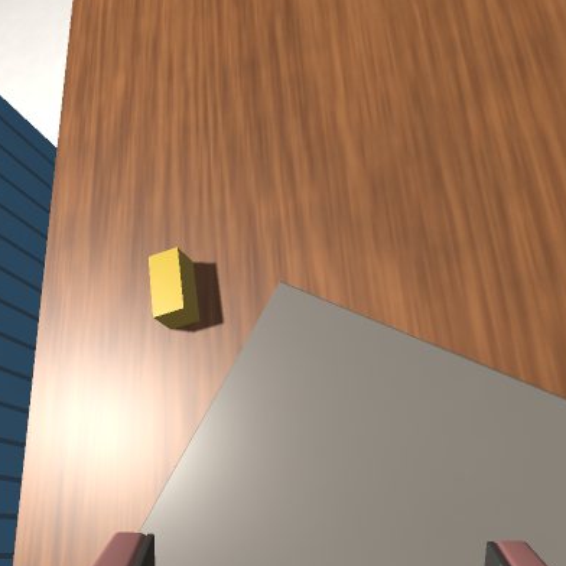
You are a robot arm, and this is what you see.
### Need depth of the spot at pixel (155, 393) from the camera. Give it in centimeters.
36.6 cm

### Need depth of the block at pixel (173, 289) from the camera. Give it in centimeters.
36.6 cm

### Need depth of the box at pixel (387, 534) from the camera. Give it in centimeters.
22.0 cm

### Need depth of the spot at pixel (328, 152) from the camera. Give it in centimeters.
40.0 cm

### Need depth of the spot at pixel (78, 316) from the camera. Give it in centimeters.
41.2 cm

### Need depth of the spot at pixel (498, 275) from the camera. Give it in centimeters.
32.7 cm

